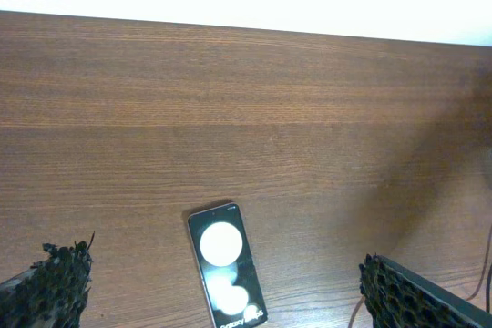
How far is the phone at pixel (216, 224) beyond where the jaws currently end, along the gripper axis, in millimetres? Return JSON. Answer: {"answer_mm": 246}
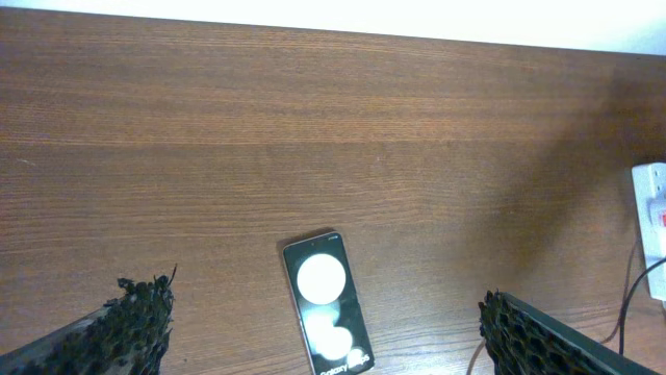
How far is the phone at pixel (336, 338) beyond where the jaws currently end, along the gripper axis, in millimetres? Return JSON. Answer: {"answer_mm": 200}
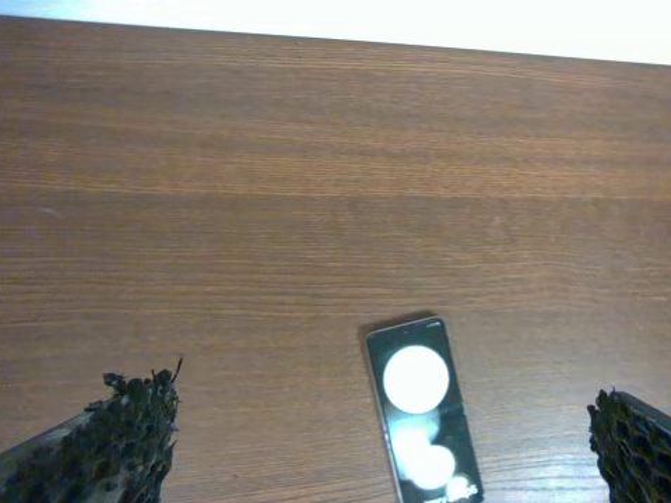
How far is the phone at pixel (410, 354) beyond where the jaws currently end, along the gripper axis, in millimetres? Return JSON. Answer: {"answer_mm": 242}
